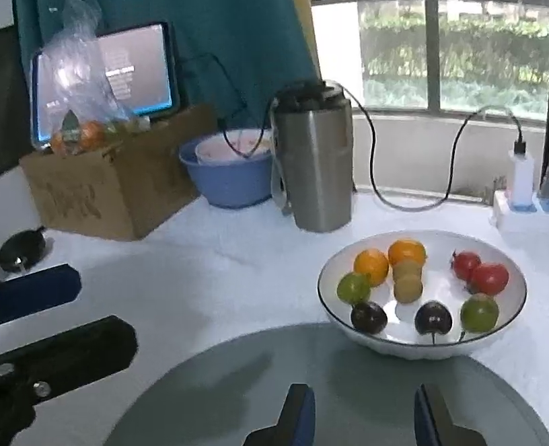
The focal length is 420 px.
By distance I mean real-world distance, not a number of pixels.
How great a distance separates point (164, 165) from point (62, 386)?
499mm

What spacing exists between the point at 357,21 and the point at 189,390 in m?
1.998

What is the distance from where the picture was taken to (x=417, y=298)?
0.333 m

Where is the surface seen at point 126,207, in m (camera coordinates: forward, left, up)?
(0.528, 0.197, 0.025)

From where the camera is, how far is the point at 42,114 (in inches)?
23.05

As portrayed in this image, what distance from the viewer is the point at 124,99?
61.9 centimetres

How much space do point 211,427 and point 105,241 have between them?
38.9cm

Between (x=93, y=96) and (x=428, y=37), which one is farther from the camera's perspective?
(x=428, y=37)

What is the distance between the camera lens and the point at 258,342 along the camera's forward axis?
13.34 inches

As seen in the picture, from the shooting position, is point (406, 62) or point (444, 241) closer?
point (444, 241)

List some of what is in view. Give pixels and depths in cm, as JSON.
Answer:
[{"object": "white bowl", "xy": [508, 311], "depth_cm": 28.3}, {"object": "power strip", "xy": [535, 213], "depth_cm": 40.9}, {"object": "steel tumbler", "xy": [313, 160], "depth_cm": 45.8}, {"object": "lit tablet", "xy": [111, 72], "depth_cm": 61.5}, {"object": "cardboard box", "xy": [114, 183], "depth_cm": 51.2}, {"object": "blue basin", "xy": [229, 180], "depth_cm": 55.0}]

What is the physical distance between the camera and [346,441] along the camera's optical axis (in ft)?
0.769

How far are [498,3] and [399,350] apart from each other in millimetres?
1898

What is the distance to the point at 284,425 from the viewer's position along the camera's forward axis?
0.095m

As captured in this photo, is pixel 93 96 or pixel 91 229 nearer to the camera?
pixel 93 96

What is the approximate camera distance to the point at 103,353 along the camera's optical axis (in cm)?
12.3

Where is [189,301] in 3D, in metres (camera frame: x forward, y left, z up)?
(0.412, 0.088, -0.076)

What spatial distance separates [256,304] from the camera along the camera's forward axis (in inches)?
15.30
